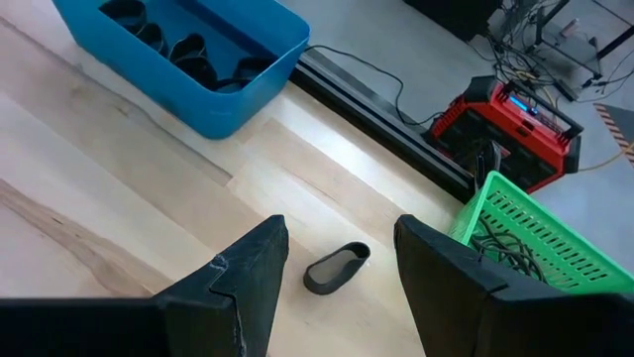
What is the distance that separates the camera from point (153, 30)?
0.942ft

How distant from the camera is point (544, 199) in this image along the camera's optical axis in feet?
5.538

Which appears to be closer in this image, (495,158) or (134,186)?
(134,186)

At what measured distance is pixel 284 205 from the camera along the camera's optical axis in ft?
0.868

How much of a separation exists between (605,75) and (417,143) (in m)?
3.193

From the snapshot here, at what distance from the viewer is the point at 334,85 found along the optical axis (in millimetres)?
326

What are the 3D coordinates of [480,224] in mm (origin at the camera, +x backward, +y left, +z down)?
(-304, -157, 46)

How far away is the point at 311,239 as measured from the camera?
257 mm

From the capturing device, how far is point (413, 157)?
0.324m

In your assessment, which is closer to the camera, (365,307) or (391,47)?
(365,307)

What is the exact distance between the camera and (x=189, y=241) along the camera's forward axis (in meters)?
0.228

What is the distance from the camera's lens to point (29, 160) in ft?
0.729

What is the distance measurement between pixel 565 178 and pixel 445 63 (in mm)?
968

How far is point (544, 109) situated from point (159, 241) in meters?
1.638

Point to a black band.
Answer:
[335, 268]

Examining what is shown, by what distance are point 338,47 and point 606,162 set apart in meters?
1.877

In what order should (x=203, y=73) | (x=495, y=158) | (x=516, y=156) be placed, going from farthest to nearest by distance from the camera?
(x=516, y=156) → (x=495, y=158) → (x=203, y=73)

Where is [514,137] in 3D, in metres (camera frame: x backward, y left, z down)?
(-1.302, -0.810, -0.155)
